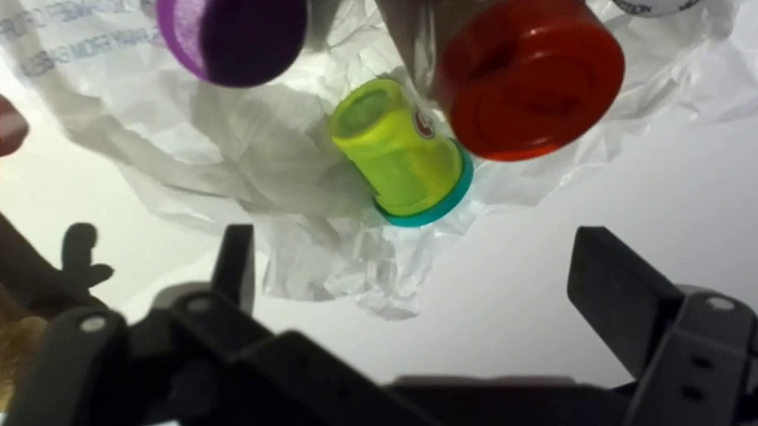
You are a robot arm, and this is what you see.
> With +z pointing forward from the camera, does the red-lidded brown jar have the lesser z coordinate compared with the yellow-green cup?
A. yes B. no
A
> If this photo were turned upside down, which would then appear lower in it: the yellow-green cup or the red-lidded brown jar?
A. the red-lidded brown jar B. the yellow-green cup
A
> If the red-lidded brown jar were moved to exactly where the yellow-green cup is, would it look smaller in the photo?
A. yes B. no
A
